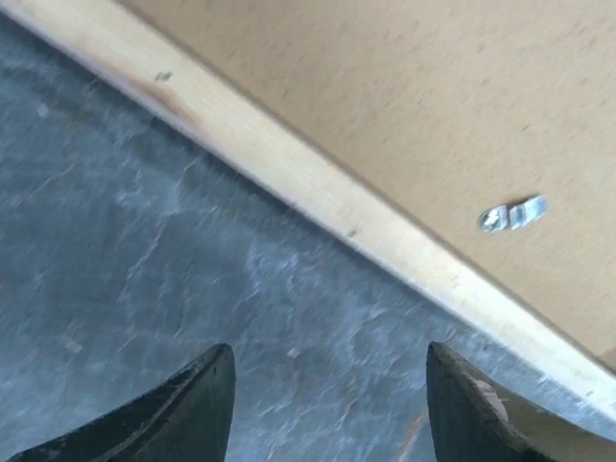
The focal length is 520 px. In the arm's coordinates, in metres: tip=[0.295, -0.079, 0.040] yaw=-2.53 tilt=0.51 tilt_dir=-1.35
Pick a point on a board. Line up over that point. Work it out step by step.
Board: pixel (357, 150)
Spot straight below the gripper: (308, 305)
Offset right in the image ≈ 0.013 m
Offset up in the image ≈ 0.054 m
Image right, in the arm's axes = (cos(yaw), sin(yaw)) = (cos(-2.53), sin(-2.53)) = (-0.819, -0.574)
Image up, in the arm's axes = (-sin(yaw), cos(yaw)) = (0.574, -0.819)
Move = offset right * image right + offset up * image up = 0.013 * (-0.819, -0.574) + 0.054 * (0.574, -0.819) = (0.020, -0.052) m
Goal = tip + move = (0.295, -0.079) + (0.020, -0.052) = (0.315, -0.131) m
Length of the move = sqrt(0.020^2 + (-0.052)^2) = 0.056 m
Already lined up (within 0.02 m)? 0.056 >= 0.02, so no
